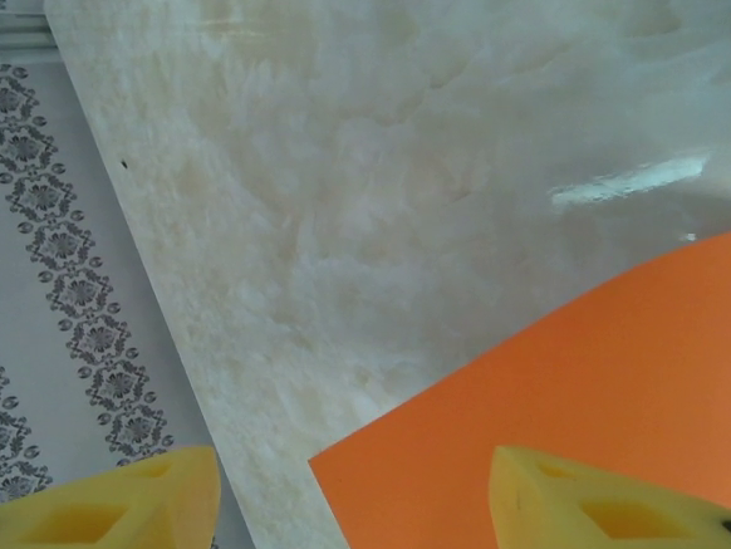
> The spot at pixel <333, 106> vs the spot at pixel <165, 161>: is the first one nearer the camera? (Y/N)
Y
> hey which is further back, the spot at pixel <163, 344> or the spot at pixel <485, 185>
the spot at pixel <163, 344>
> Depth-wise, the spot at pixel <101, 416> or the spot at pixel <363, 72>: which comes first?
the spot at pixel <363, 72>
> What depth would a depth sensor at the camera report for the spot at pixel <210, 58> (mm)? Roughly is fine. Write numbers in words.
three hundred fifteen millimetres
